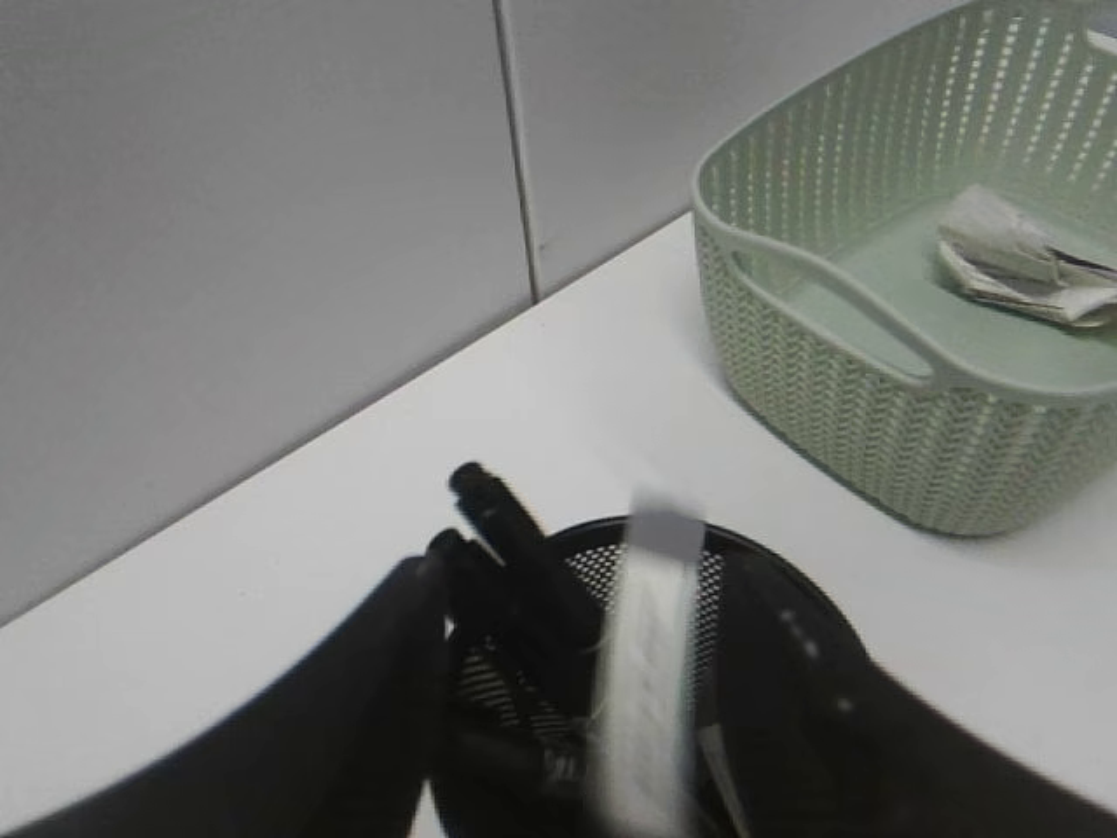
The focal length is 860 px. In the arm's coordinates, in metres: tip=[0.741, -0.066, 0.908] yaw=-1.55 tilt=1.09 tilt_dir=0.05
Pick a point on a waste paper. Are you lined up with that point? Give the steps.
Waste paper: at (1021, 262)
Where the gripper would land if lowered vertically: (593, 784)
Gap right in the image ≈ 0.168 m
Gap up in the image ≈ 0.206 m
Image right, in the arm's axes = (cos(yaw), sin(yaw)) = (cos(-1.55), sin(-1.55)) = (0.021, -1.000)
Image up, in the arm's axes = (-sin(yaw), cos(yaw)) = (1.000, 0.021)
Move = gap right · image right + gap up · image up = 0.168 · (0.021, -1.000) + 0.206 · (1.000, 0.021) = (0.210, -0.164) m
Target = tip + move = (0.741, -0.066) + (0.210, -0.164) = (0.951, -0.230) m
Distance to move = √(0.210² + (-0.164)²) = 0.266 m
Lined up (within 0.02 m)? 0.266 ≥ 0.02, so no
